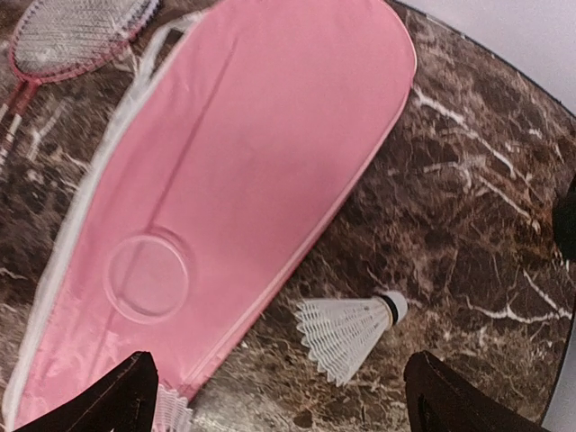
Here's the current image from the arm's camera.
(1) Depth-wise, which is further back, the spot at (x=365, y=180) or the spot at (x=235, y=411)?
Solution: The spot at (x=365, y=180)
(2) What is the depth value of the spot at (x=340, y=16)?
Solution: About 27.4 cm
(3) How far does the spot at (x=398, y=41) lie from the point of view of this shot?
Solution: About 27.1 cm
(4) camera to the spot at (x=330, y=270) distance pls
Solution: About 23.5 cm
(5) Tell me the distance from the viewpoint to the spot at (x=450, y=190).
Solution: About 25.7 cm
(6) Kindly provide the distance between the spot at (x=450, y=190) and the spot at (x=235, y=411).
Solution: About 26.6 cm
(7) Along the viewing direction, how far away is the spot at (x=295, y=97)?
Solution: About 25.2 cm
